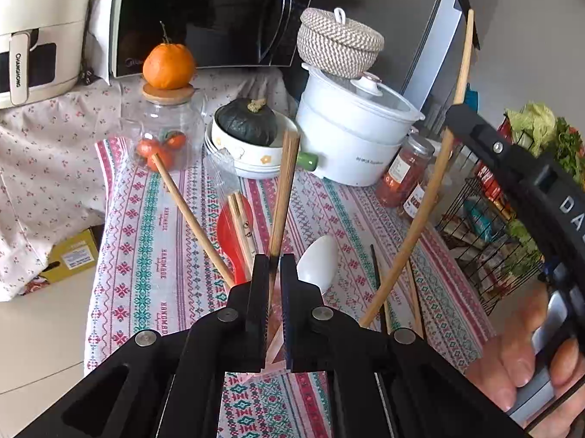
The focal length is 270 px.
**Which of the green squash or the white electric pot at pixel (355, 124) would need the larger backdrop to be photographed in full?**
The white electric pot

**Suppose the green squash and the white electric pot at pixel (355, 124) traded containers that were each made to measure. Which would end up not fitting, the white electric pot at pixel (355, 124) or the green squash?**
The white electric pot

